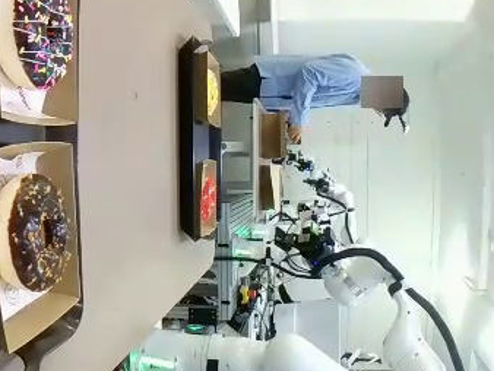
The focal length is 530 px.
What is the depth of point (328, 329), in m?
3.20
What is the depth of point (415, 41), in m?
4.39
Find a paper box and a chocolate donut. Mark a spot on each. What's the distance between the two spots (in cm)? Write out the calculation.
Paper box: pixel (12, 332), depth ≈ 37.9 cm
Chocolate donut: pixel (29, 218), depth ≈ 38.6 cm
Offset across the image ≈ 8.9 cm
Depth offset = 38.6 - 37.9 = 0.7 cm
Straight-line distance = sqrt(offset across the image^2 + depth offset^2) = sqrt(8.9^2 + 0.7^2) = 8.9 cm
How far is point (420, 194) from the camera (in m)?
4.81
